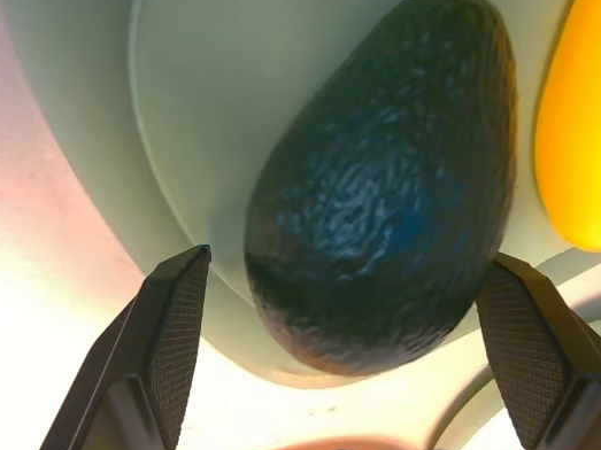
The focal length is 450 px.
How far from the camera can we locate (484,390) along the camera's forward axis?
22.5cm

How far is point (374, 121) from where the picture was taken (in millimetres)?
94

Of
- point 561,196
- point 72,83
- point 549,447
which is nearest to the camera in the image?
point 549,447

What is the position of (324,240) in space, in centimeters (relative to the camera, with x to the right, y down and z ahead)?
(0.5, 0.3, 9.6)

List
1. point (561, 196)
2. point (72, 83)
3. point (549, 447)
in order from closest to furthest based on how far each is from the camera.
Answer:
point (549, 447)
point (72, 83)
point (561, 196)

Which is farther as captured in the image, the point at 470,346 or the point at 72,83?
the point at 470,346

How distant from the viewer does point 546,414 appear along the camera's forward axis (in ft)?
0.264

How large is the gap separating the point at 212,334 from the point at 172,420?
7.6cm

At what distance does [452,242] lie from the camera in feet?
0.314

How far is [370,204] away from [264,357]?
0.102 m

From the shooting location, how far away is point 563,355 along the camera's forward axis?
7.8 cm

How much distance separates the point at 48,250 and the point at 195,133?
5.5 centimetres

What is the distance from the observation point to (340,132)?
95 millimetres

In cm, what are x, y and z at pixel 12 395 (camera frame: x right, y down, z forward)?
(-9.8, 5.8, 15.2)

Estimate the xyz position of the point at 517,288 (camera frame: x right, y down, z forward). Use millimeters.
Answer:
(46, 14, 96)

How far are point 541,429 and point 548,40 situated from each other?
0.387 ft

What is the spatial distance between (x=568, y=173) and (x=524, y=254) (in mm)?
49

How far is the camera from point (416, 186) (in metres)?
0.092

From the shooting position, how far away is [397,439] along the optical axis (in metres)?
0.227

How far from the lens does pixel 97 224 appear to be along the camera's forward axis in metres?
0.131

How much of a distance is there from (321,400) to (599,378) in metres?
0.139

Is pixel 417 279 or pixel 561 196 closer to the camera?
pixel 417 279

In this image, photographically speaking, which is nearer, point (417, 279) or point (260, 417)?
point (417, 279)
